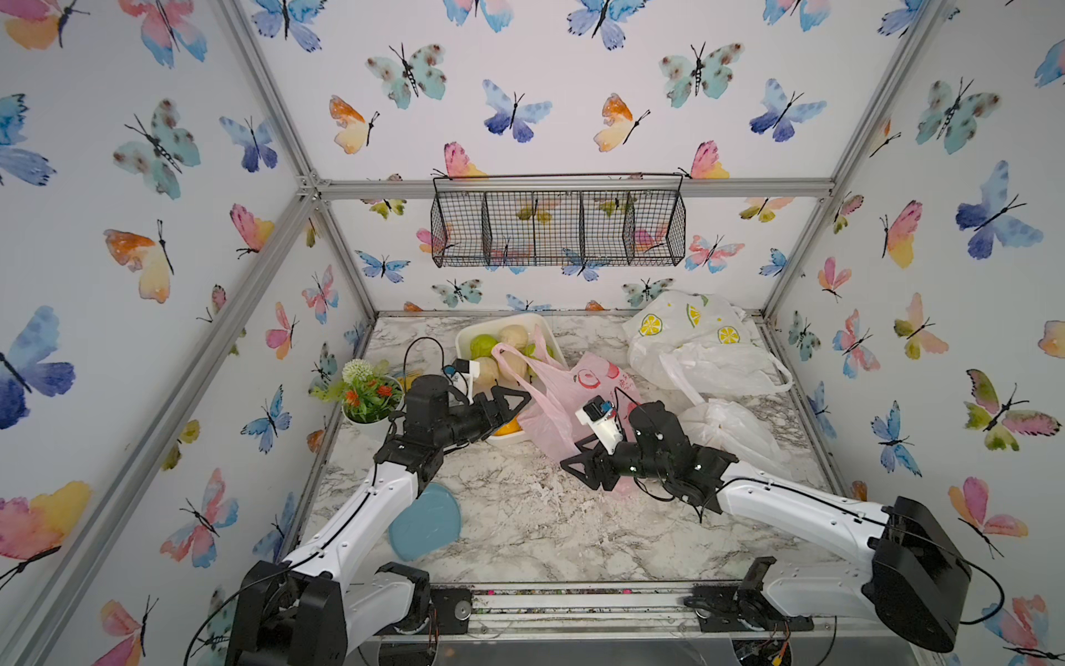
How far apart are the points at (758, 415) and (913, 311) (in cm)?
37.4
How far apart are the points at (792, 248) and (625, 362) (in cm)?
53.1
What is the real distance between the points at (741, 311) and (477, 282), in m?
0.765
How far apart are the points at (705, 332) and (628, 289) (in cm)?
24.6
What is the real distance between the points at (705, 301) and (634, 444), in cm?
62.3
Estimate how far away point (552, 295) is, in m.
1.232
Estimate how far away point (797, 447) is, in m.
0.961
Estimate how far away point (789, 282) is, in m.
1.154
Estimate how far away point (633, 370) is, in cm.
107.9
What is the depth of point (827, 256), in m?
1.013
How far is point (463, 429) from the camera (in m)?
0.697
